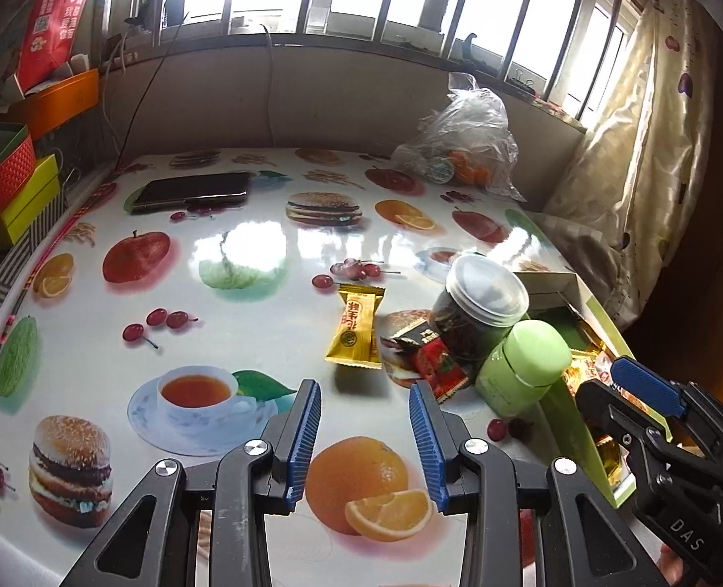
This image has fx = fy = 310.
What's the range from the camera to the phone seen at (x=196, y=190)?
Answer: about 337 mm
How far does the camera sit from the fruit-print table seen at (x=266, y=257)?
Answer: about 283 mm
Depth of the surface at (x=527, y=415) from the viewer?
Answer: about 210 mm
How far away from the viewer does the red packet seen at (x=432, y=361) sit?
Answer: about 218 mm
Determine whether the gold candy packet seen at (x=357, y=326) or the surface at (x=294, y=159) is closer to the camera.
Answer: the gold candy packet seen at (x=357, y=326)
depth check: the green jar seen at (x=523, y=371) vs the surface at (x=274, y=532), which is farther
Answer: the green jar seen at (x=523, y=371)
I want to know how far the surface at (x=166, y=110) is from the camera.
Answer: about 399 mm
